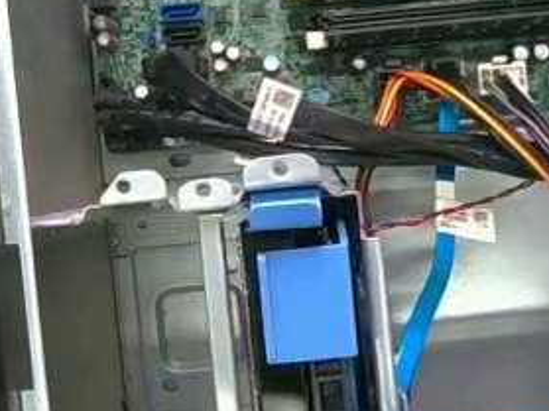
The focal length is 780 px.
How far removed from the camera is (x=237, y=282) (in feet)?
0.62

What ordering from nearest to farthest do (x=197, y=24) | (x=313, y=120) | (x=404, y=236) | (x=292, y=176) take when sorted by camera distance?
(x=292, y=176)
(x=313, y=120)
(x=197, y=24)
(x=404, y=236)

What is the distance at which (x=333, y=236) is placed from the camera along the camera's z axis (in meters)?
0.19

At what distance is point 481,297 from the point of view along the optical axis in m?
0.34

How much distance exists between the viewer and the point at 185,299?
0.34 meters

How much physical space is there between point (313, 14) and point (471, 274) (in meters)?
0.13

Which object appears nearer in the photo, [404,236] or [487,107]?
[487,107]

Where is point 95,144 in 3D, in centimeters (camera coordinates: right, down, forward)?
(-7.1, -2.5, 31.8)

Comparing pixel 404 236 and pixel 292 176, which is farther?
pixel 404 236

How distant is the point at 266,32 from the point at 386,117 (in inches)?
2.81

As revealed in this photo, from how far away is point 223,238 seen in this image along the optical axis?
18.7 centimetres

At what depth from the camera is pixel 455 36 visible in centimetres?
30.6

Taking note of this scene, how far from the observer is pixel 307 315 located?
181 millimetres

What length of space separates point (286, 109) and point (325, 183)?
0.07m

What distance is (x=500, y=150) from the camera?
27.0 cm

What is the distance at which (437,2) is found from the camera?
0.31 metres

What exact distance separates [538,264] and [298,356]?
7.42 inches

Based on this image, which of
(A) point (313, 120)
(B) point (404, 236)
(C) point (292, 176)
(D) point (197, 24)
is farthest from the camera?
(B) point (404, 236)

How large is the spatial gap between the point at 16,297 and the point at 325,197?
0.07 meters

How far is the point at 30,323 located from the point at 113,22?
17.5 centimetres

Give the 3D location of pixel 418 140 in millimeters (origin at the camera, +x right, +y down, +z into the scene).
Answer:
(48, -22, 258)

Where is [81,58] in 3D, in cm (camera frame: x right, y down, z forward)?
(-7.4, -5.7, 30.3)

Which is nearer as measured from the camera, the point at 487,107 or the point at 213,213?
the point at 213,213
